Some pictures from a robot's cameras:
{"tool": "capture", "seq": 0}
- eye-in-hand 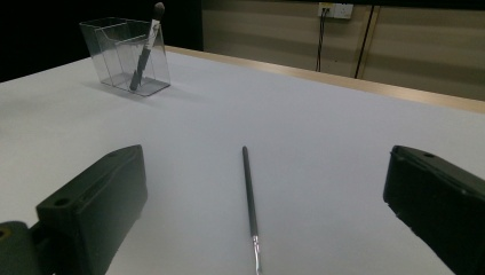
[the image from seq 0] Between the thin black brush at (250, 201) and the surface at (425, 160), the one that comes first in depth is the surface at (425, 160).
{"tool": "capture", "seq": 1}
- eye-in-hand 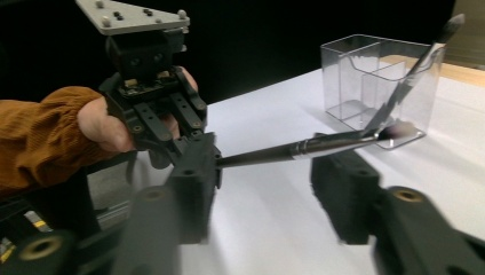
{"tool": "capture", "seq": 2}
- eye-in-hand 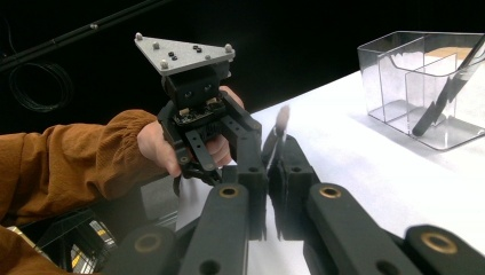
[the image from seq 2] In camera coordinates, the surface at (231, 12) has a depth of 72.4 centimetres.
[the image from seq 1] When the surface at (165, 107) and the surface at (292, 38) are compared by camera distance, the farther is the surface at (292, 38).
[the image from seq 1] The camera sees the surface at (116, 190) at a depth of 147.4 centimetres.
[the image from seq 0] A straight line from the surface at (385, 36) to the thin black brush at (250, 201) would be 138.8 centimetres long.
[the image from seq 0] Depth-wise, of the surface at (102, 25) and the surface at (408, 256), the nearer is the surface at (408, 256).
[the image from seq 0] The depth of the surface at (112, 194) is 6.8 centimetres.
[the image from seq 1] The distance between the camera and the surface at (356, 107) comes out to 30.3 centimetres.
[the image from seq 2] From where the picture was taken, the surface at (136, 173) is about 33.7 centimetres away.
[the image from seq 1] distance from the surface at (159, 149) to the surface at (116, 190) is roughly 150.2 centimetres
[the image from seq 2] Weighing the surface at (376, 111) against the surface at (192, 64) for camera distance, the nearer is the surface at (192, 64).
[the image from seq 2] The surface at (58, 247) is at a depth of 112.2 centimetres.
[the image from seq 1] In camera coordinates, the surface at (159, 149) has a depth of 17.7 centimetres.
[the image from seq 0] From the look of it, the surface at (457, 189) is 6.4 centimetres from the camera.
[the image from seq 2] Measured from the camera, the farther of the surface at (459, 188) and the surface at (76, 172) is the surface at (76, 172).
